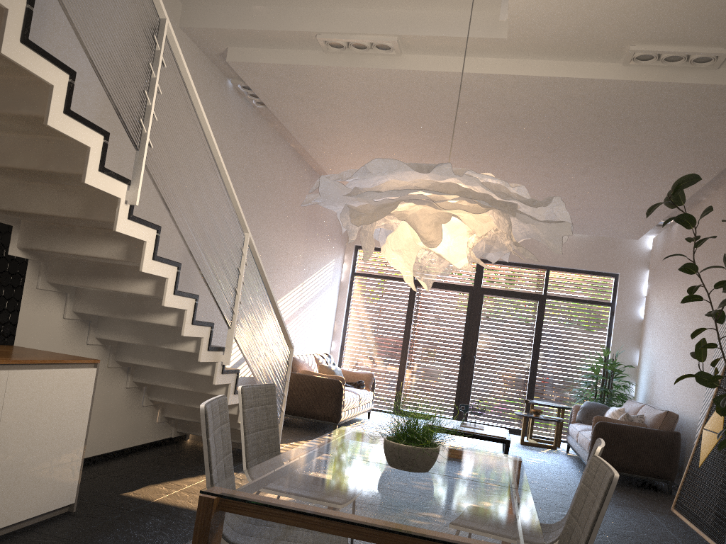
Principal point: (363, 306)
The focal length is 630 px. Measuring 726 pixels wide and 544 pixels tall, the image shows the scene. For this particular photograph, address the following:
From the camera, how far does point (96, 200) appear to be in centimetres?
330

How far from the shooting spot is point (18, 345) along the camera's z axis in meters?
3.87

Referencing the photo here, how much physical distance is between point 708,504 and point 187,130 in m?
5.10

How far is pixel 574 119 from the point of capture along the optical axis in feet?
18.3

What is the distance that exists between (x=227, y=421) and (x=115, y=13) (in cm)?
195

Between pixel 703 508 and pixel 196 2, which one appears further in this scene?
pixel 703 508

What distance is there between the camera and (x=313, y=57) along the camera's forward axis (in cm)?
522

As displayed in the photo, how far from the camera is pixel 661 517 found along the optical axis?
573 centimetres

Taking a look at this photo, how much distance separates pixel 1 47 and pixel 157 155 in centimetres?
106

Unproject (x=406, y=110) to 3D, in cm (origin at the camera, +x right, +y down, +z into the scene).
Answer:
(41, -185, 592)

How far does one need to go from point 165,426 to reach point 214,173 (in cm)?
276

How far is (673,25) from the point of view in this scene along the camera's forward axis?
4.12 meters

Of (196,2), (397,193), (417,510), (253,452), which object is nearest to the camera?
(417,510)

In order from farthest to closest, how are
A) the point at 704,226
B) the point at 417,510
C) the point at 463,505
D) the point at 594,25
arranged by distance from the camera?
the point at 704,226
the point at 594,25
the point at 463,505
the point at 417,510

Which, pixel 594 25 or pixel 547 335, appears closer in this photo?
pixel 594 25

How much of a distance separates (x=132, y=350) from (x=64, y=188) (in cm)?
176

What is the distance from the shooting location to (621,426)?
708cm

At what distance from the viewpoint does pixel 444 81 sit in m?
5.18

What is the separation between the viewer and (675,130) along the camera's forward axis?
5506mm

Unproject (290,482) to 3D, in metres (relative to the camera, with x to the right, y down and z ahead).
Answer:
(-0.24, 0.59, 2.10)

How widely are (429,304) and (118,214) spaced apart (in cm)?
833

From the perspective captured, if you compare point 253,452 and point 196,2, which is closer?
point 253,452

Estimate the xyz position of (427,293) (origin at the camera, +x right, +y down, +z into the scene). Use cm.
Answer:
(116, -23, 1119)
